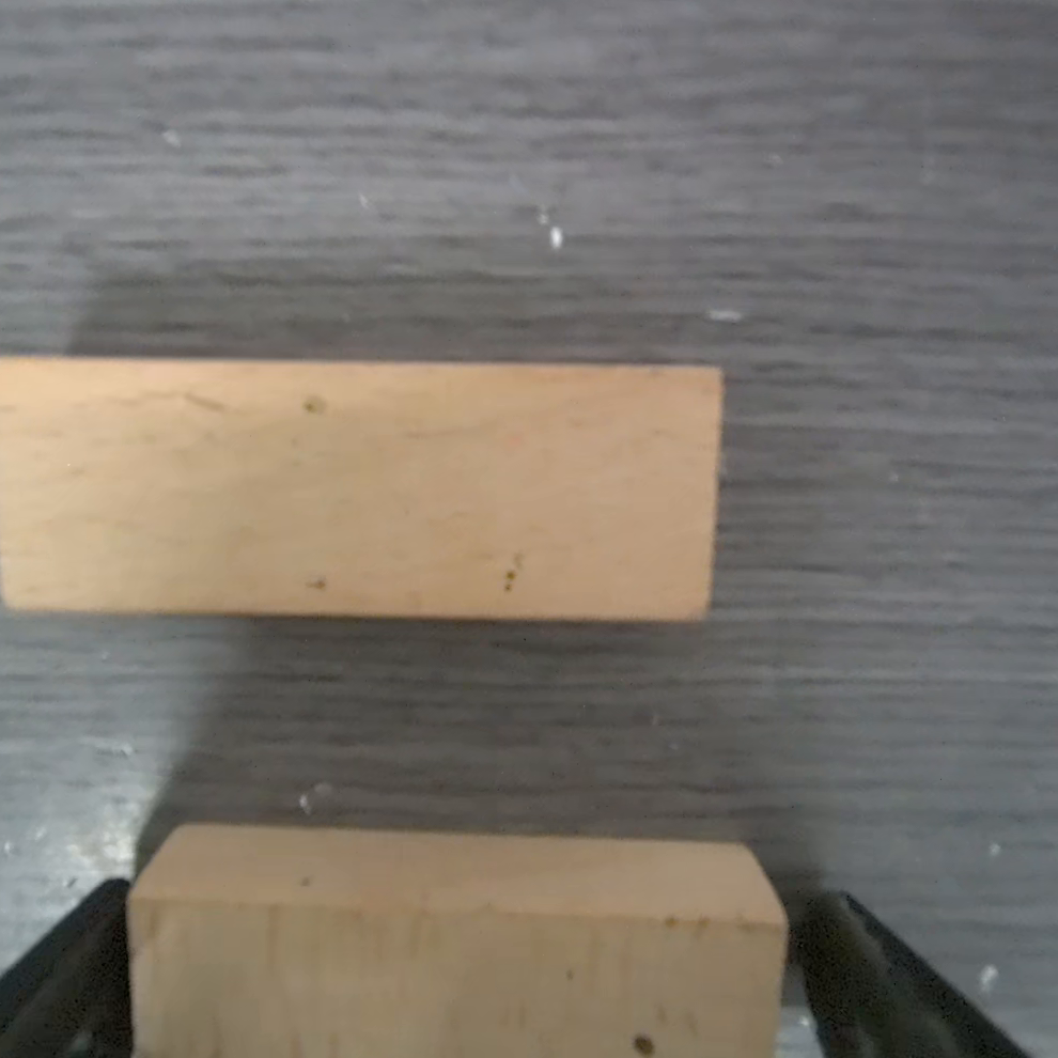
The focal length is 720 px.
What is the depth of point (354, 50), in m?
0.08
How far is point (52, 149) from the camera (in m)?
0.08
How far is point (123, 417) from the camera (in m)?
0.07
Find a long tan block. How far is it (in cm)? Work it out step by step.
Position in the image: (342, 962)
Edge pixels: (132, 957), (780, 979)
Span in pixels = √((780 - 132)² + (979 - 957)²) = 648 px
Actual span ≈ 7.0 cm
Distance = focal length × actual span / span in pixels = 720 × 7.0 / 648 = 7.8 cm
